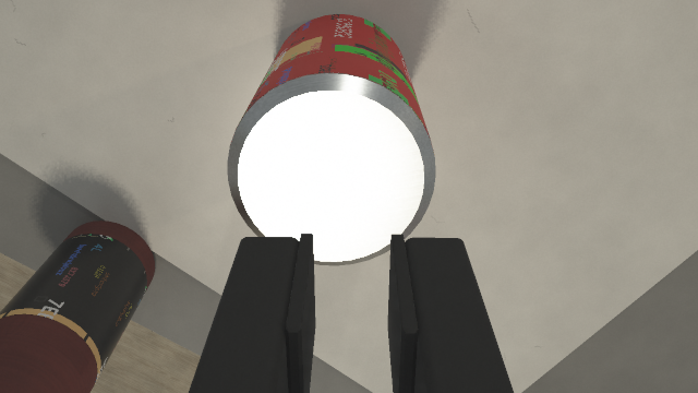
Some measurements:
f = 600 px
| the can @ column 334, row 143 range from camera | 0.182 m. |
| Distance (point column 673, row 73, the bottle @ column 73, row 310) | 0.302 m. |
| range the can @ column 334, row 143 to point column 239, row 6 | 0.133 m. |
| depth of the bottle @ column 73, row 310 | 0.266 m. |
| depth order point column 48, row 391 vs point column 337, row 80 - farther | Point column 48, row 391. |
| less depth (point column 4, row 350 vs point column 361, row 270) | Point column 4, row 350. |
